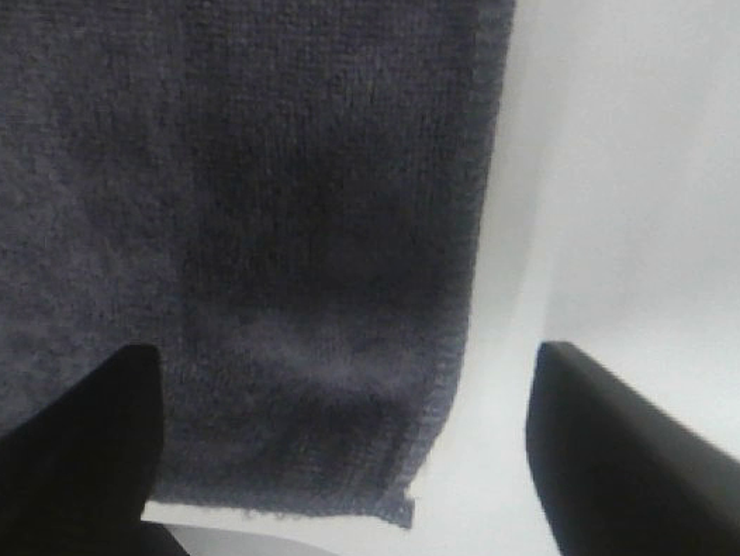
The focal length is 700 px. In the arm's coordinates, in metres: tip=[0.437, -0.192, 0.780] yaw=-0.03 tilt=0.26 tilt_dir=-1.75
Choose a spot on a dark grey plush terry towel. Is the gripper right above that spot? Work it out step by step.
Dark grey plush terry towel: at (192, 123)
Spot straight below the gripper: (347, 272)
Gap right in the image ~ -0.030 m
Gap up in the image ~ 0.032 m
Image right, in the arm's axes = (cos(yaw), sin(yaw)) = (cos(-0.03), sin(-0.03)) = (1.000, -0.030)
Image up, in the arm's axes = (-sin(yaw), cos(yaw)) = (0.030, 1.000)
Move = gap right * image right + gap up * image up = -0.030 * (1.000, -0.030) + 0.032 * (0.030, 1.000) = (-0.029, 0.033) m
Goal = tip + move = (0.437, -0.192) + (-0.029, 0.033) = (0.408, -0.159) m
Distance to move = sqrt((-0.029)**2 + 0.033**2) = 0.044 m
Lined up (within 0.02 m)? 0.044 >= 0.02, so no
